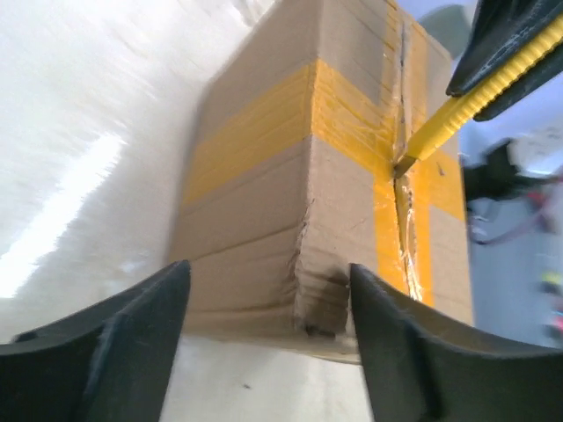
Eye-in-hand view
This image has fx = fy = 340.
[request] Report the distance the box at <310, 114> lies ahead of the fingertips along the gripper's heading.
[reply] Still 7.1 centimeters.
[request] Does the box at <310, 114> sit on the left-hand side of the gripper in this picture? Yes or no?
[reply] no
